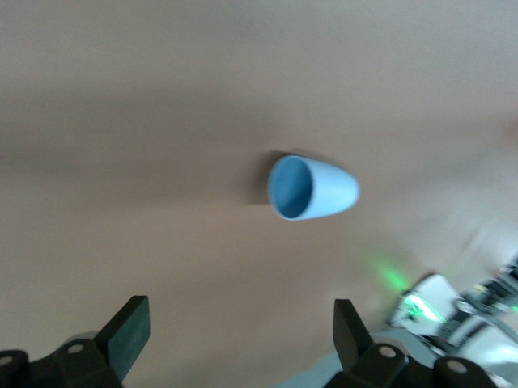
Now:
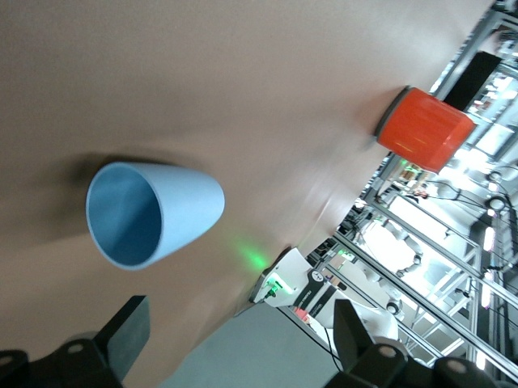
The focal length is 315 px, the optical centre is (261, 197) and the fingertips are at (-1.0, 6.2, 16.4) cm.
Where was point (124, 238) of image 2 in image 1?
[291, 203]
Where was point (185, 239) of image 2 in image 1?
[328, 211]
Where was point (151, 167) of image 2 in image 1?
[310, 159]
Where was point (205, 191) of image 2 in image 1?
[343, 182]
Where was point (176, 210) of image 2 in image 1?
[324, 188]
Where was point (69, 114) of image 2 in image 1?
[267, 127]
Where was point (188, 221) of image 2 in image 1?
[331, 199]
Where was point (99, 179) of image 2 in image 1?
[279, 164]
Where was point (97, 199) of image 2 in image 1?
[276, 177]
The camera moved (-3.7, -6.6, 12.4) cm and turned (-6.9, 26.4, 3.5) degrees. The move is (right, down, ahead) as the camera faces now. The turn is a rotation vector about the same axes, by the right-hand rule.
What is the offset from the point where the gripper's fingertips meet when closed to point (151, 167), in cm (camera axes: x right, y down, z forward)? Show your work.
Match in image 1: (310, 159)
Lens distortion: small
Without the rotation = (310, 159) rotated by (6.9, -26.4, -3.5) degrees = (157, 118)
Parallax in y = 118 - 167 = -49 px
Pixels from centre = 118 - 197 = -79 px
Depth = (focal length * move down - pixels from centre * move ahead) / parallax = (315 * (-6.6) - (-79) * 12.4) / (-49) = (-2079 - (-979.6)) / (-49) = -1099.4 / (-49) = 22.4 cm
Right of the camera = (x - centre x) * depth / focal length = (151 - 261) * 22.4 / 315 = -7.8 cm
Down from the camera = (y - centre y) * depth / focal length = (167 - 197) * 22.4 / 315 = -2.1 cm
Offset = (right, down, depth) - fingertips = (-7.8, -2.1, 22.4) - (-1.0, 6.2, 16.4) = (-6.8, -8.3, 6.0) cm
If I closed now, would that point be between the fingertips? no
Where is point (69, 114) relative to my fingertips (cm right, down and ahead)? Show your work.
Match in image 1: (267, 127)
Lens distortion: small, but there's too little parallax to triangulate reliably
Estimated depth ~ 19.2 cm
Right of the camera ~ -11.9 cm
Down from the camera ~ -5.1 cm
Offset = (right, down, depth) - fingertips = (-11.9, -5.1, 19.2) - (-1.0, 6.2, 16.4) = (-10.9, -11.3, 2.8) cm
If I closed now, would that point be between the fingertips? no
